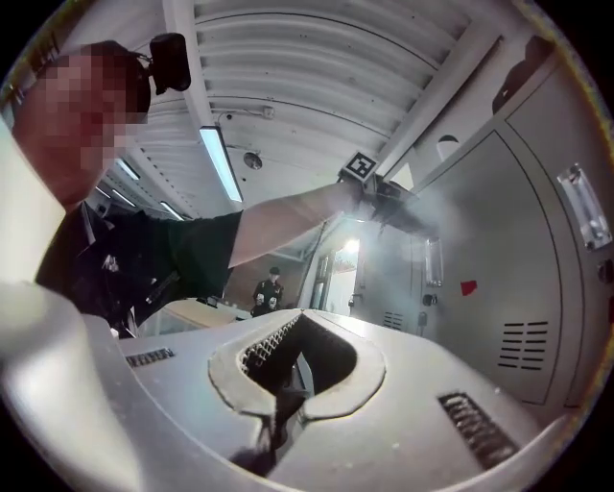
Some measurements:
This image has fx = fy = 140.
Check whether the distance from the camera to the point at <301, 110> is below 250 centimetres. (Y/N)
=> Y
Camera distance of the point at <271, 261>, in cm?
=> 452.2
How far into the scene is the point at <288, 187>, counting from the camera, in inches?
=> 81.0
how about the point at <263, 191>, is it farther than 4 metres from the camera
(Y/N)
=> N
